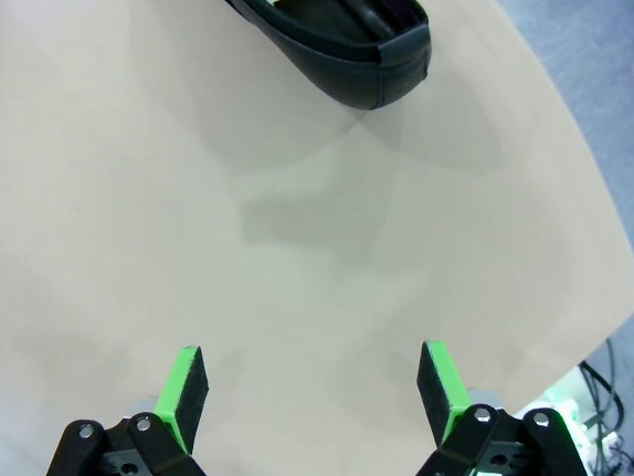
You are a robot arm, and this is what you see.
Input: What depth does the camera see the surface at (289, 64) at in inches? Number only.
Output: 9.4
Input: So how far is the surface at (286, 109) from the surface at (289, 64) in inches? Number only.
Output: 1.2
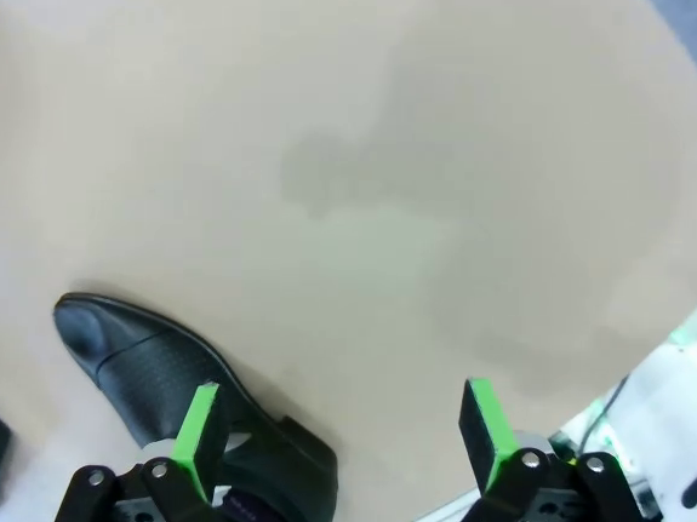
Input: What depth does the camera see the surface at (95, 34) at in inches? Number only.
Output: 9.0
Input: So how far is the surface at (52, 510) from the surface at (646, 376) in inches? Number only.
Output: 33.4
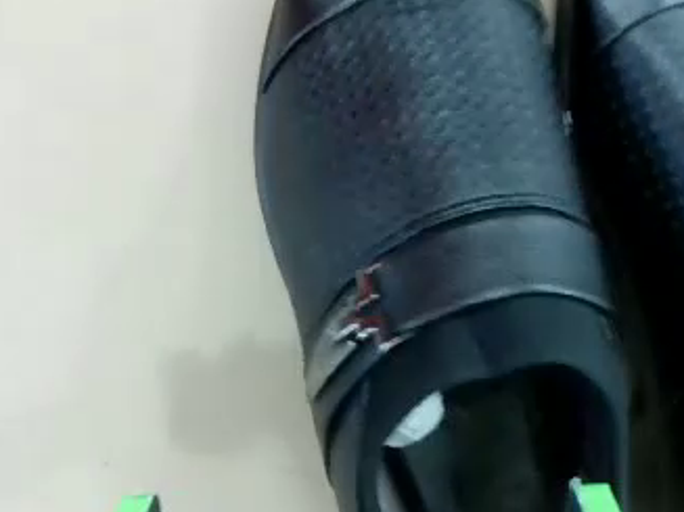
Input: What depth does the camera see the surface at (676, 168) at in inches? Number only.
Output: 8.1
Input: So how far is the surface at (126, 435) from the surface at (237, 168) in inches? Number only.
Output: 3.8
